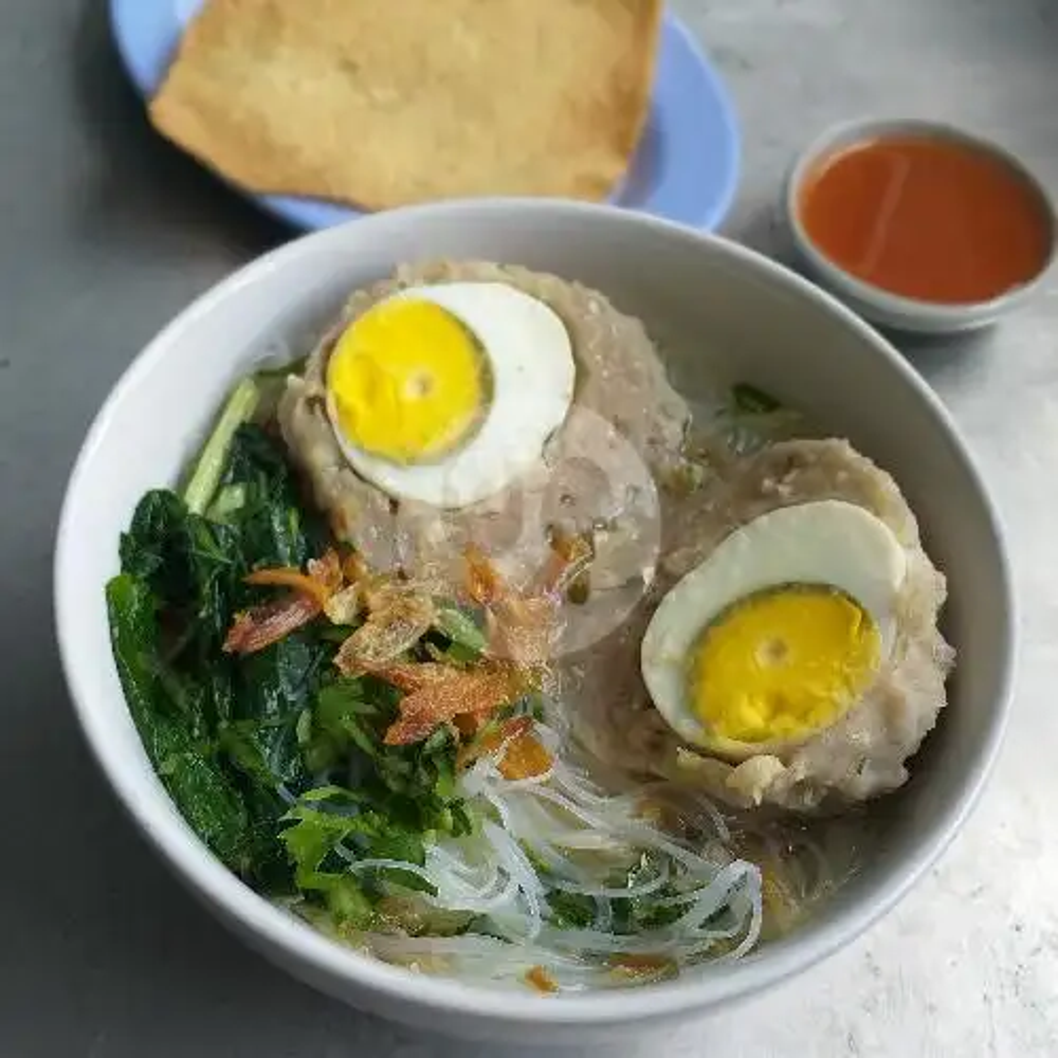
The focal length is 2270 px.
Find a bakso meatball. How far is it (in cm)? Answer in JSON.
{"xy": [781, 640], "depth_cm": 40.9}
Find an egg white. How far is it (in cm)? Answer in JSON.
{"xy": [771, 566], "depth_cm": 41.6}
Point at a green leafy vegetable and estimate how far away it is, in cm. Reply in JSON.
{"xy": [172, 726], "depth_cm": 39.8}
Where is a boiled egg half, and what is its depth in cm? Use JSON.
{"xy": [777, 629], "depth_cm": 41.0}
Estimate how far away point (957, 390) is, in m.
0.547
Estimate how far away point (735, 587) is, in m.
0.416
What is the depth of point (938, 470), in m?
0.423
